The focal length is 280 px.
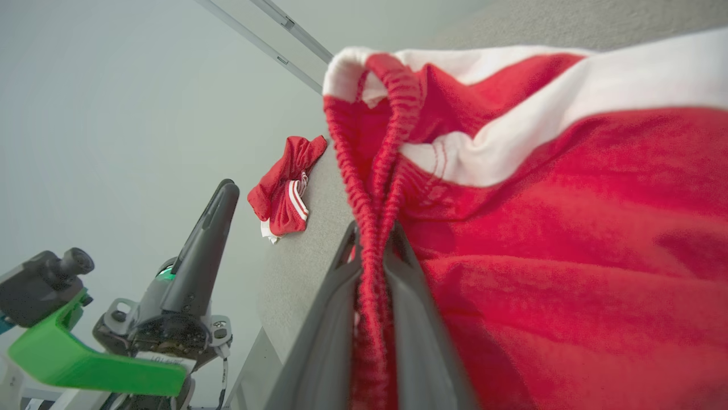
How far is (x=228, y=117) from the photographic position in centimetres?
87.3

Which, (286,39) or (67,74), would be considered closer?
(67,74)

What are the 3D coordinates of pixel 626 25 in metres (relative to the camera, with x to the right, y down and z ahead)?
(0.175, -0.120, 0.179)

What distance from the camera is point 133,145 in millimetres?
752

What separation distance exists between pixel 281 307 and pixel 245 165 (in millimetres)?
685

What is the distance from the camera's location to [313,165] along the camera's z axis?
0.479 metres

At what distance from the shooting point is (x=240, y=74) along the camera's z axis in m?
0.875

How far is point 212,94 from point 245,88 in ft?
0.332

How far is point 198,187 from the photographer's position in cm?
85.5

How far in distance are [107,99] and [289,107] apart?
49.4 centimetres

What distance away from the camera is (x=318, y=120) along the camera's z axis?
1.038 m

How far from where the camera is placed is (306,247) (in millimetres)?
360

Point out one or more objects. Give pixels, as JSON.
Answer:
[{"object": "ribbed red waistband", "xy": [372, 188]}]

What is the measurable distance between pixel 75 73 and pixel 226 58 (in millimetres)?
369

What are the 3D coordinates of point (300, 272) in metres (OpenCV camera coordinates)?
(-0.079, 0.085, 0.347)

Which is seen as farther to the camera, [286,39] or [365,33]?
[286,39]

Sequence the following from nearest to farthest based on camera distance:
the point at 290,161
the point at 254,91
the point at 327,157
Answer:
the point at 327,157
the point at 290,161
the point at 254,91

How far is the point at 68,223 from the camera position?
647mm
